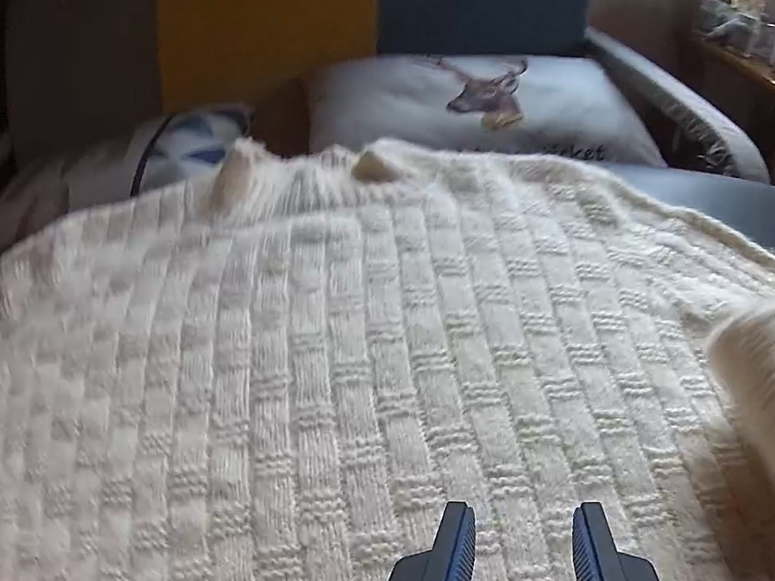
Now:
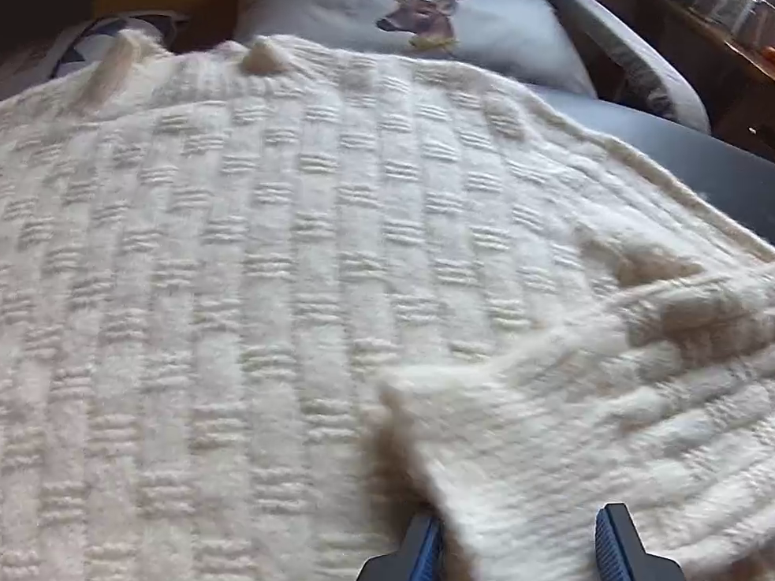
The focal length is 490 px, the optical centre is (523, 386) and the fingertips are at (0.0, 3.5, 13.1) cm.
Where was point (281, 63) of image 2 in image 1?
[393, 170]
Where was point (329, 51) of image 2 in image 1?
[431, 155]
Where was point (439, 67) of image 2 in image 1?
[531, 162]
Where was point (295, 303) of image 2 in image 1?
[463, 390]
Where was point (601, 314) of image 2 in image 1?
[704, 377]
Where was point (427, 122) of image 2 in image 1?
[534, 218]
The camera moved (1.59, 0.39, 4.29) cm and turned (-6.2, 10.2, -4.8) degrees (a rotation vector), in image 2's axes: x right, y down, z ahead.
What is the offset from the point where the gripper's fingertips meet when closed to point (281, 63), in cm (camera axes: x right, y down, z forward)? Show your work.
In image 1: (393, 170)
Lens distortion: too large to triangulate
Estimated depth ~ 19.6 cm
Right of the camera ~ -13.0 cm
Down from the camera ~ -17.4 cm
Offset = (right, down, depth) - fingertips = (-13.0, -17.4, 19.6) - (0.0, 3.5, 13.1) = (-13.0, -20.9, 6.5) cm
Between the fingers? no
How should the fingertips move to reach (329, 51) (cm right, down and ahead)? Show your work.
In image 1: (431, 155)
Lens distortion: too large to triangulate
Estimated depth ~ 21.5 cm
Right of the camera ~ -11.1 cm
Down from the camera ~ -19.2 cm
Offset = (right, down, depth) - fingertips = (-11.1, -19.2, 21.5) - (0.0, 3.5, 13.1) = (-11.1, -22.7, 8.4) cm
Between the fingers? no
